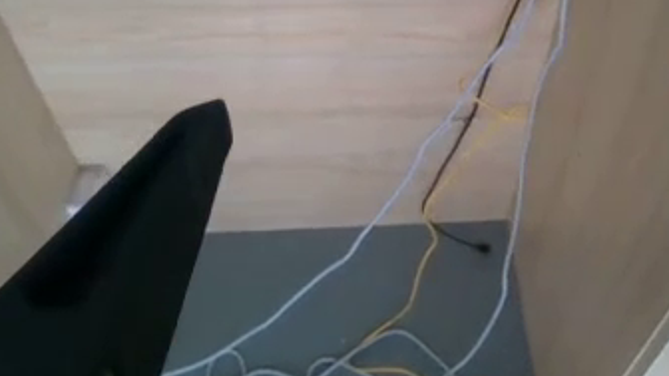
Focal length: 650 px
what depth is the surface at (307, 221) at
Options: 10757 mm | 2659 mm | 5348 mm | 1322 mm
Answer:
1322 mm
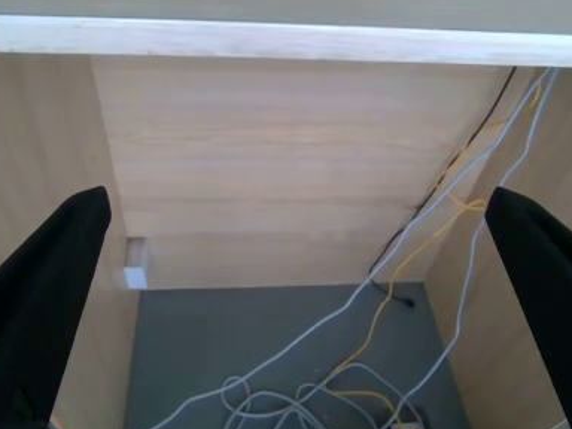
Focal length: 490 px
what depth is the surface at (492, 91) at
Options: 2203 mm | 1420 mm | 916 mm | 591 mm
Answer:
916 mm
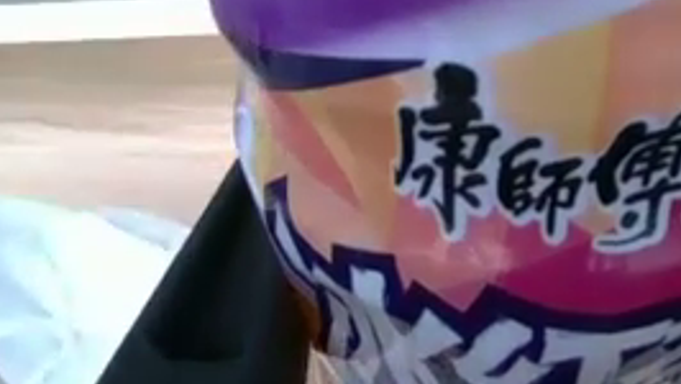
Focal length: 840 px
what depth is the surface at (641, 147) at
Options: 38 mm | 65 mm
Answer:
65 mm
